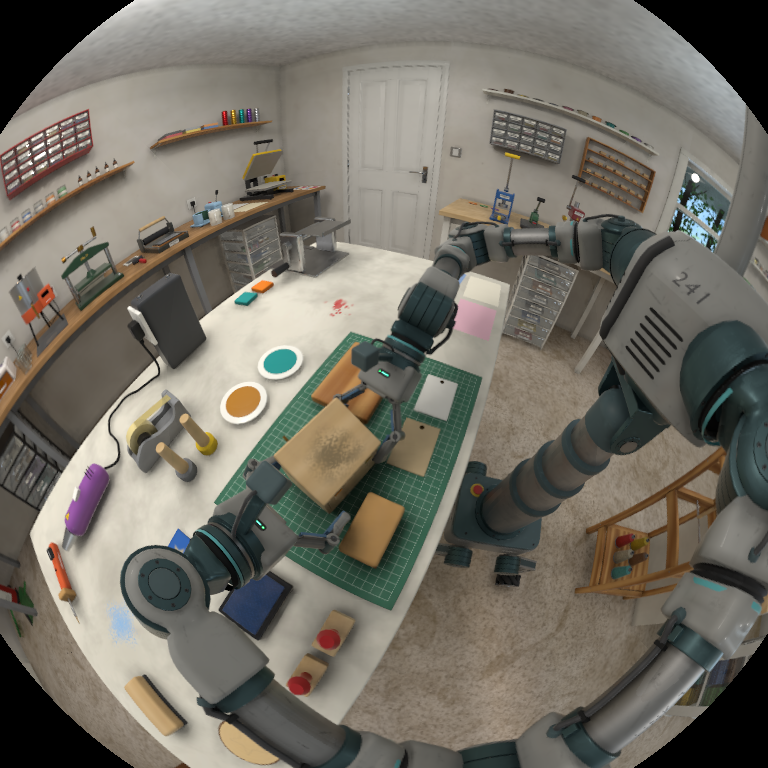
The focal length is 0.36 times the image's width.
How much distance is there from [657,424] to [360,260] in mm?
900

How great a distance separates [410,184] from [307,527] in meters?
2.441

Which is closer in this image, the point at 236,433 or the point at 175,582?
the point at 175,582

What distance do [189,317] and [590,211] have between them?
2433 millimetres

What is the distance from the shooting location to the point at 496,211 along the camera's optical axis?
1598 millimetres

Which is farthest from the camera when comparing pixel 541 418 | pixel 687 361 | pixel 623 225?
pixel 541 418

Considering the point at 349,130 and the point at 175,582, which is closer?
the point at 175,582

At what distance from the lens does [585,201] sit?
1328mm

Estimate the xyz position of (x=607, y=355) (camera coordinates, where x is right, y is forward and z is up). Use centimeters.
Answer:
(206.6, 195.7, 26.3)

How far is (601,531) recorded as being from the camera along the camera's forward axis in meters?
0.906

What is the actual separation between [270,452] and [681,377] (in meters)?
0.552

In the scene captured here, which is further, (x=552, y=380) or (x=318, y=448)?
(x=552, y=380)

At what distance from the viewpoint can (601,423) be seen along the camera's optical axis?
0.350m

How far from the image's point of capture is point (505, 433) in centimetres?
143.4

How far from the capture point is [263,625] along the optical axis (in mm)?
229

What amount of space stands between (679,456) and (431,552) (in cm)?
253.8

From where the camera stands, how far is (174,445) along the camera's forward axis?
39.7cm

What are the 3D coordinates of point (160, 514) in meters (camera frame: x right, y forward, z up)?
(-0.367, 0.312, -0.214)

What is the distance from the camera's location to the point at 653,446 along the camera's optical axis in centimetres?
133.2

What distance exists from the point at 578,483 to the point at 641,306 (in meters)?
0.385

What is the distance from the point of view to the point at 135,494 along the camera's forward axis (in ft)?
1.059

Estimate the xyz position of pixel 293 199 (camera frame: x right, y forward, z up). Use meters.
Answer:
(-0.751, 1.851, 1.531)

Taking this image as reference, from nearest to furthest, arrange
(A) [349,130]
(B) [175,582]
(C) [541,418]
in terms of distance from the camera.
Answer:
1. (B) [175,582]
2. (C) [541,418]
3. (A) [349,130]
